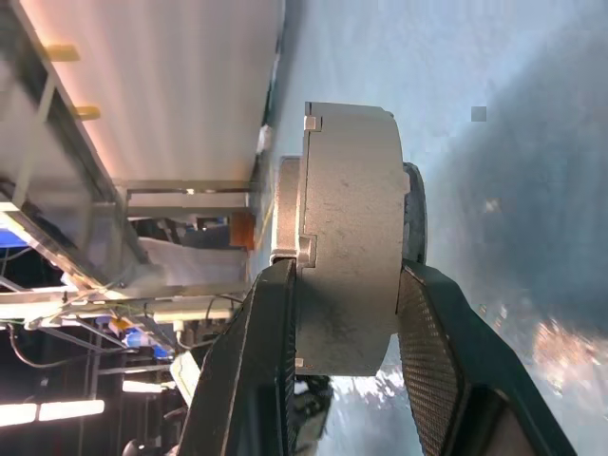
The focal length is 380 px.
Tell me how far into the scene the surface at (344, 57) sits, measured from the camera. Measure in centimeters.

Looks like 34.7cm.

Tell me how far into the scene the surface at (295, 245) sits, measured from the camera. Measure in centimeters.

Looks like 9.3cm.

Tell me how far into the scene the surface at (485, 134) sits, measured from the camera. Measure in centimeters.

Looks like 16.0cm.

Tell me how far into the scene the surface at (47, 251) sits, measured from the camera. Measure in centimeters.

Looks like 62.6cm.

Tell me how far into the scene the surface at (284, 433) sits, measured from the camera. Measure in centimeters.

Looks like 6.2cm.

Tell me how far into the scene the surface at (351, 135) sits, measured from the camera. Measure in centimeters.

Looks like 10.0cm.

